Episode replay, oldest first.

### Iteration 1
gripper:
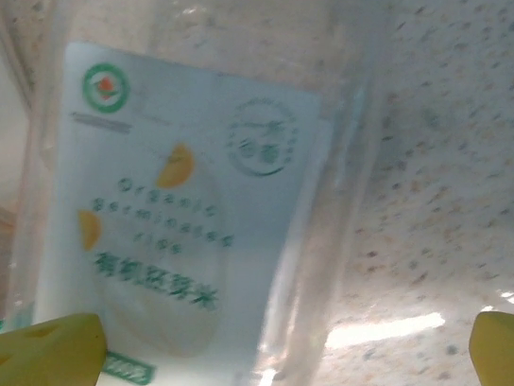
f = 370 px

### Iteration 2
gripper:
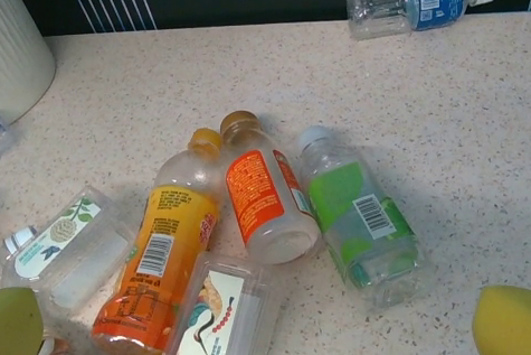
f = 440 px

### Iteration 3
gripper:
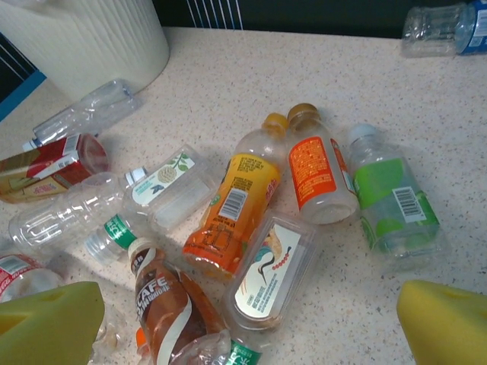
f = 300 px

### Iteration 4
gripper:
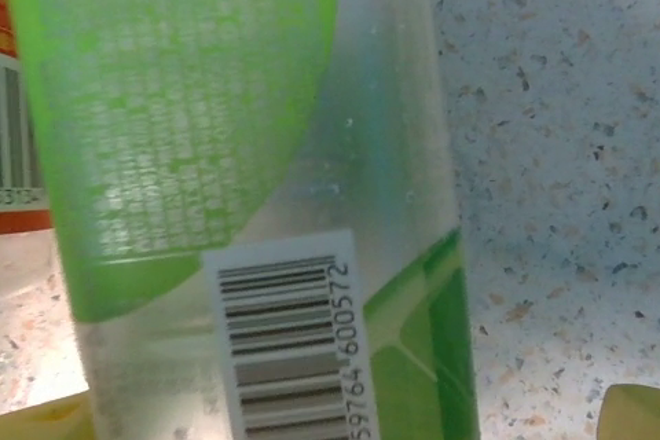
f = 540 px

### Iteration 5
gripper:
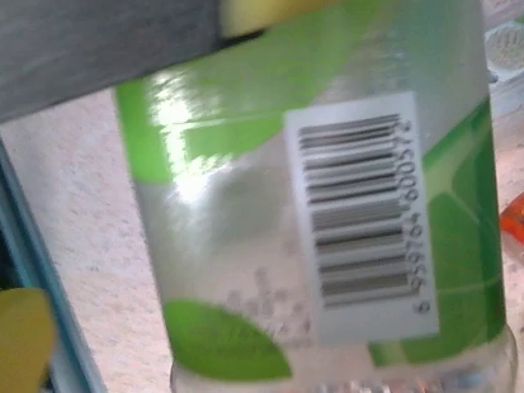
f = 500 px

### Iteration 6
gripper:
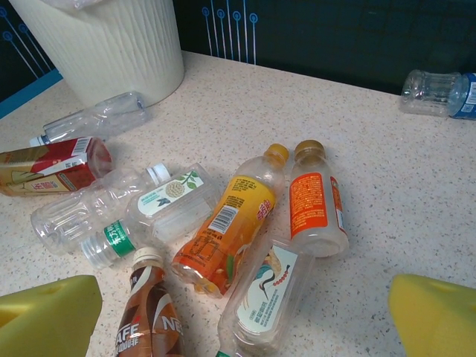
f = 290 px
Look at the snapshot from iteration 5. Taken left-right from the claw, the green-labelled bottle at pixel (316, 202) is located 0.4 centimeters to the right.
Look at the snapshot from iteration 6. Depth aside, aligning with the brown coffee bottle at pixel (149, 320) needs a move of 8.0 centimeters to the left and 14.6 centimeters down.
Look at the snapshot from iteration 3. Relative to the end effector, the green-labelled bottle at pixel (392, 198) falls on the right.
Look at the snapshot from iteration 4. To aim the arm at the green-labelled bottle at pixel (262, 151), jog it 1.2 centimeters to the left and 5.2 centimeters up.
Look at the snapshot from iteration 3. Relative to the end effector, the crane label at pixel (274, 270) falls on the right.
